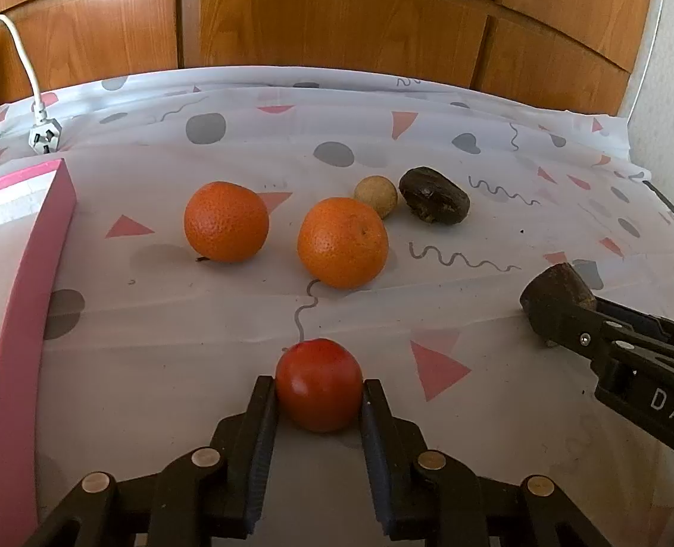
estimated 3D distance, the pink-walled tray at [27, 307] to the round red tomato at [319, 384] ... 110 millimeters
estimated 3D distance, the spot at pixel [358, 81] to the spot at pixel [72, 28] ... 350 millimeters
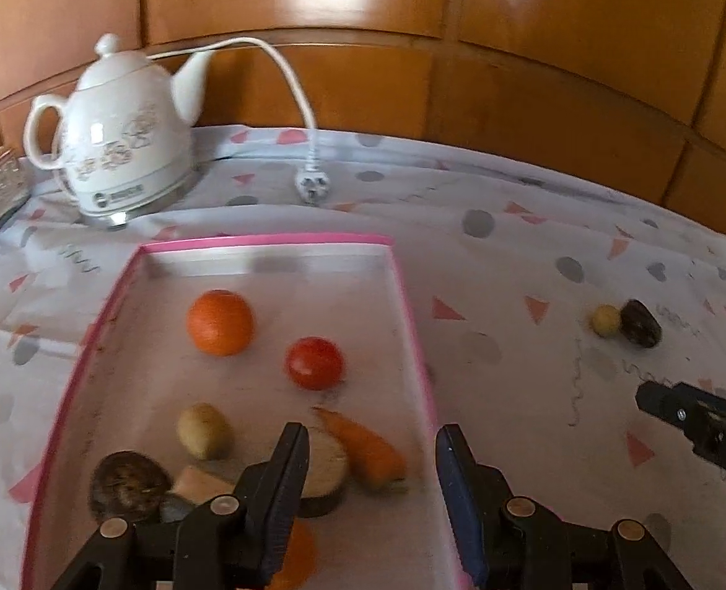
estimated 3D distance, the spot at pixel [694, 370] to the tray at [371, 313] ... 299 millimeters
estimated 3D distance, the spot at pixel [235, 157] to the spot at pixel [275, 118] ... 71 millimeters
